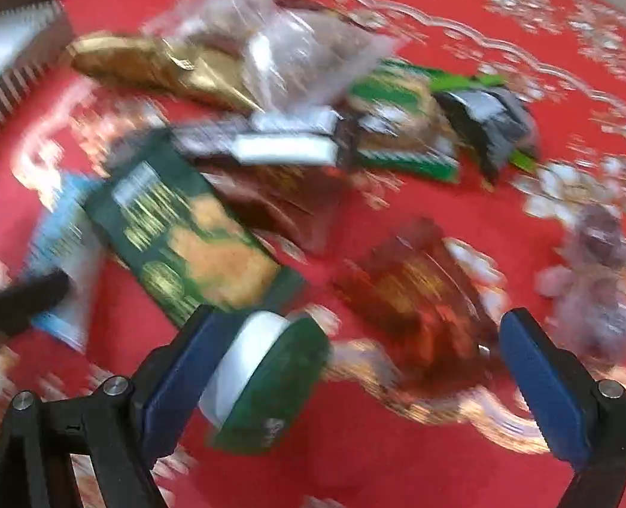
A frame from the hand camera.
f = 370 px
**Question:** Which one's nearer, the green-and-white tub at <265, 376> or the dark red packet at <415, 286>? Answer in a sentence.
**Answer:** Out of the green-and-white tub at <265, 376> and the dark red packet at <415, 286>, closest to the camera is the green-and-white tub.

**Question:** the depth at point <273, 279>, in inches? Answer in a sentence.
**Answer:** From the lens, point <273, 279> is about 5.6 inches away.

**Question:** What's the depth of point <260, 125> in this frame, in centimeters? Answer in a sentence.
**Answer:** The estimated depth of point <260, 125> from the camera is 14.1 centimeters.

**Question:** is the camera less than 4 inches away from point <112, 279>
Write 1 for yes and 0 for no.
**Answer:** 0

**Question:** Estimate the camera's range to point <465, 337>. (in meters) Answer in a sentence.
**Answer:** Relative to the camera, point <465, 337> sits at a depth of 0.113 meters.

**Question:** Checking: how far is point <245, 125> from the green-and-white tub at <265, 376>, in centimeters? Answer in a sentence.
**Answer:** A straight line from point <245, 125> to the green-and-white tub at <265, 376> would be 9.8 centimeters long.

